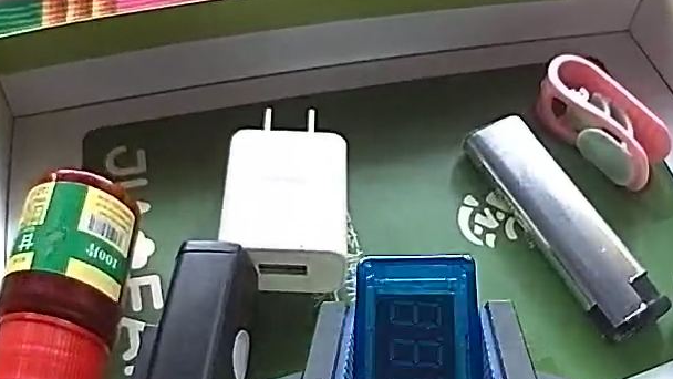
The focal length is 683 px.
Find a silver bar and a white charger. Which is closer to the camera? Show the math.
Silver bar: pixel (562, 220), depth ~ 18.9 cm
White charger: pixel (286, 209), depth ~ 16.8 cm
Compare the depths: 16.8 < 18.9
Closer to the camera: white charger
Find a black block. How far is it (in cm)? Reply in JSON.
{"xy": [197, 338], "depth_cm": 13.7}
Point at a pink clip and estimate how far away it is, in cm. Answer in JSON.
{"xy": [601, 110], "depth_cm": 21.0}
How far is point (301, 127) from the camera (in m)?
0.211
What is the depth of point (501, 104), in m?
0.230
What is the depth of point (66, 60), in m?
0.190
